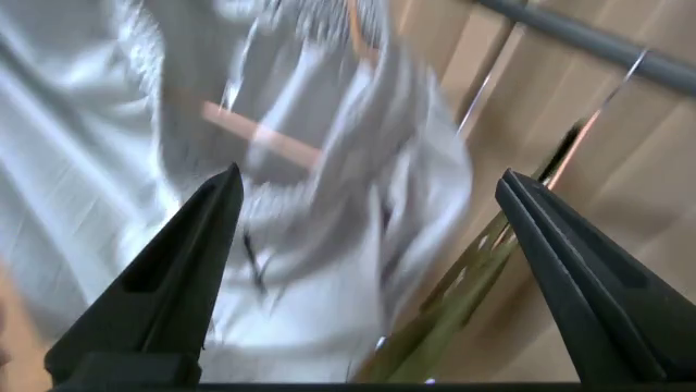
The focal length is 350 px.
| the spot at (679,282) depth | 51.6 cm |
